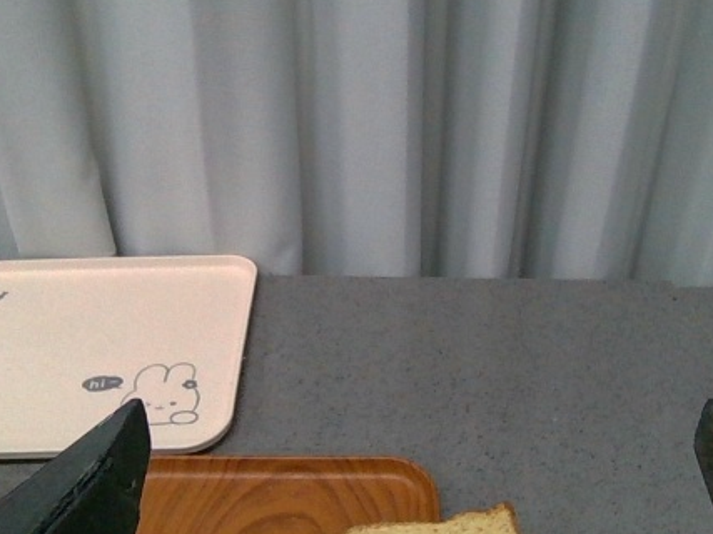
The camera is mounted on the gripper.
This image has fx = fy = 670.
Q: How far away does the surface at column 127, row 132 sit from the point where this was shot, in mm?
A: 625 millimeters
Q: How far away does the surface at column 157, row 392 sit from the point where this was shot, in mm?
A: 530 millimeters
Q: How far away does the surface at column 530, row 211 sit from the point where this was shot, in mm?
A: 680 millimeters
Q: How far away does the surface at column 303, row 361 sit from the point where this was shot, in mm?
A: 566 millimeters
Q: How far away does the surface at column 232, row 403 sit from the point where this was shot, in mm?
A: 509 millimeters
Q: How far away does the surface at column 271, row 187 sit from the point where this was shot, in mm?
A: 650 millimeters
